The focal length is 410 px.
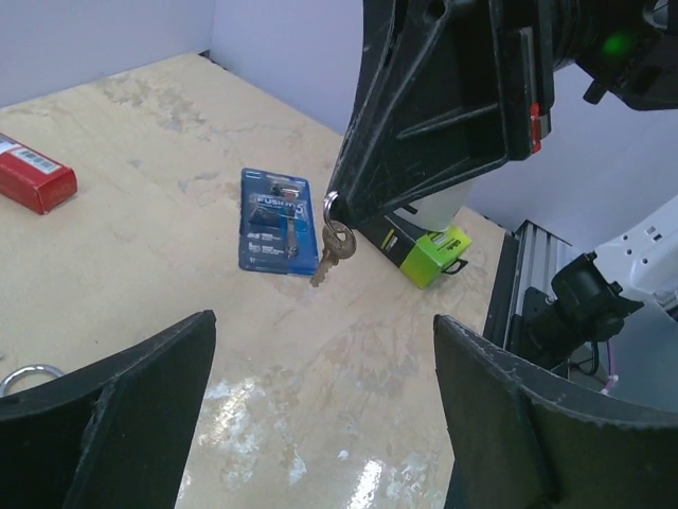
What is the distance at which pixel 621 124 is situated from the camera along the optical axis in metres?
0.65

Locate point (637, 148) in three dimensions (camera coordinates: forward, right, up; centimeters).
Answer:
(66.1, 47.2, 17.6)

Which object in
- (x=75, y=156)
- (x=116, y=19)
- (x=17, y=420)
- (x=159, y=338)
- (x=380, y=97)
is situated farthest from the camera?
(x=116, y=19)

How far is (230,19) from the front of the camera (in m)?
0.81

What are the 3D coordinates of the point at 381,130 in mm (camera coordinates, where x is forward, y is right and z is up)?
(143, 13, 44)

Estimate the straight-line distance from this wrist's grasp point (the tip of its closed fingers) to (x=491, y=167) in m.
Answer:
0.09

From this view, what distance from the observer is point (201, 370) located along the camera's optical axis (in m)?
0.13

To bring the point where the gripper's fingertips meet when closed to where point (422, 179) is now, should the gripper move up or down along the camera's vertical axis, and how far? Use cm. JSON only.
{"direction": "up", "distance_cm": 5.5}

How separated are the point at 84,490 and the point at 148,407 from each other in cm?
2.4

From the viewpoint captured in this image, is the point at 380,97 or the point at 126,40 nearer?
the point at 380,97

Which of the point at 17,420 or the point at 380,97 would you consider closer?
the point at 17,420

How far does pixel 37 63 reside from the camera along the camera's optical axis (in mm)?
555

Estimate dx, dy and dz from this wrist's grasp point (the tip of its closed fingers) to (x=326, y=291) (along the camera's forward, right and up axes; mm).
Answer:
(369, -16, -17)

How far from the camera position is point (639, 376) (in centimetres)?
59.9

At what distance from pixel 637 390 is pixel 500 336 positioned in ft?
0.70

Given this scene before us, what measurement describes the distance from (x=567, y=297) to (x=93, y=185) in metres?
0.60

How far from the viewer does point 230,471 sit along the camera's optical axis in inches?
13.69

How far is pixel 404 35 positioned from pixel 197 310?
36.6cm

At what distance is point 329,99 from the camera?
2.660 feet

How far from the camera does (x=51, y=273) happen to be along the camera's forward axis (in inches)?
16.16

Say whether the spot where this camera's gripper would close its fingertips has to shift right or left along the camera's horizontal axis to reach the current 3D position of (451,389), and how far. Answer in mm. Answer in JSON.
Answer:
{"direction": "right", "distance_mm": 40}

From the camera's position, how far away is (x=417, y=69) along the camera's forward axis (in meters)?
0.14

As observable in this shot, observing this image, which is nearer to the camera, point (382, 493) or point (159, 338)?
point (159, 338)

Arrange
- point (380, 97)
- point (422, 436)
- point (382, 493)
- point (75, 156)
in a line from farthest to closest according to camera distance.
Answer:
point (75, 156) → point (422, 436) → point (382, 493) → point (380, 97)

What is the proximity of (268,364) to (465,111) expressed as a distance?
0.33 metres

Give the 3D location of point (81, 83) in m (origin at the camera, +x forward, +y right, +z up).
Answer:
(0.627, -0.407, 0.268)

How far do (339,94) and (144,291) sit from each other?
1.792 feet
